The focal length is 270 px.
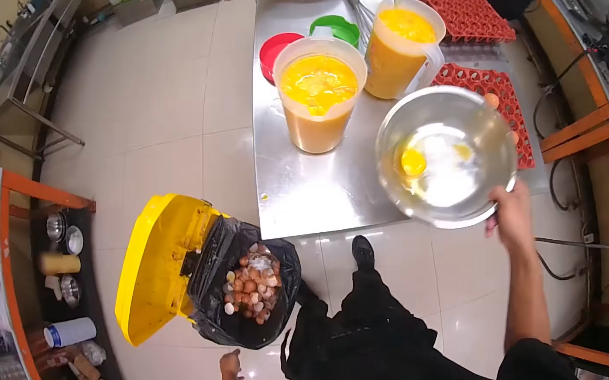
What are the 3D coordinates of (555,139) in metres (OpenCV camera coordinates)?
(1.600, -0.341, 1.150)

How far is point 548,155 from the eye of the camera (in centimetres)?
108.8

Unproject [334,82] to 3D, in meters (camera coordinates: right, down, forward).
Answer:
(0.043, -0.170, 0.399)

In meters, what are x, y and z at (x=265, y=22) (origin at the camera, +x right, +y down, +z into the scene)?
(-0.131, -0.471, 0.651)

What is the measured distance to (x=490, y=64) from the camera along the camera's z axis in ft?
2.017

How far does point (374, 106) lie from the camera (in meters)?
0.585

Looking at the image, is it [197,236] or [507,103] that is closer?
[507,103]

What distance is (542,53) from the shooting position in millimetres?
1724

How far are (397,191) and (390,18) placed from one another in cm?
33.3

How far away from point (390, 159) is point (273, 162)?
0.248m

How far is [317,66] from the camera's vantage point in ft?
1.316

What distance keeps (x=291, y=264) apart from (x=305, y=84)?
58.8 centimetres

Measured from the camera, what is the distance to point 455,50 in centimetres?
62.6

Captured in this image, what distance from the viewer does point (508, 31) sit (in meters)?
0.554

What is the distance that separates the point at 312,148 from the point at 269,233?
7.55 inches

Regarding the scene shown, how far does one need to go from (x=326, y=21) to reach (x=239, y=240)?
69.1 centimetres

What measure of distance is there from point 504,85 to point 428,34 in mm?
340

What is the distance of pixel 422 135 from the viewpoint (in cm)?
41.9

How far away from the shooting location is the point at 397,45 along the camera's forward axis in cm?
40.1
